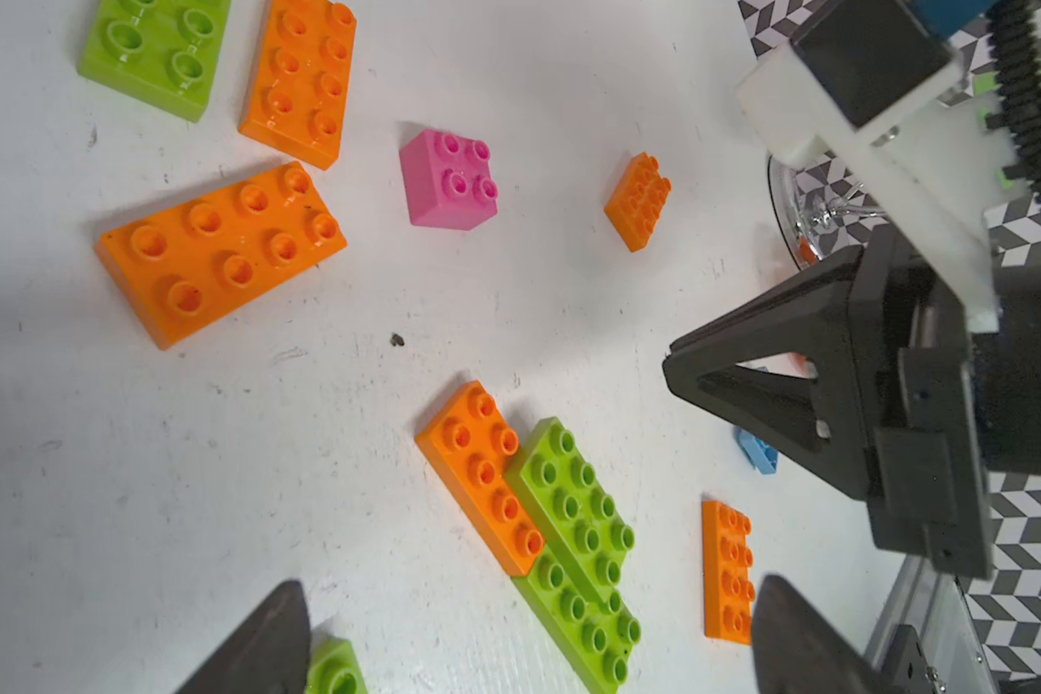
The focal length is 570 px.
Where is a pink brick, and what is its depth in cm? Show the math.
Pixel: (451, 192)
Opposite edges: (405, 187), (489, 172)
Size in the image = √((489 − 405)² + (187 − 172)²) = 85 px
Real size ≈ 3.6 cm
Distance from the camera = focal length × real size ÷ size in the image = 570 × 3.6 ÷ 85 = 24.1 cm
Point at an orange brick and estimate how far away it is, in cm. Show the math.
Pixel: (196, 259)
Opposite edges: (126, 296), (315, 191)
Size in the image = √((315 − 126)² + (296 − 191)²) = 216 px
Real size ≈ 6.2 cm
Distance from the camera = focal length × real size ÷ size in the image = 570 × 6.2 ÷ 216 = 16.4 cm
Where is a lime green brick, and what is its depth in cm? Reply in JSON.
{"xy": [162, 14], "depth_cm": 17.4}
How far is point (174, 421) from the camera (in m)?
0.15
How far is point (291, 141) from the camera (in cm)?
19.6
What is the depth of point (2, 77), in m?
0.15
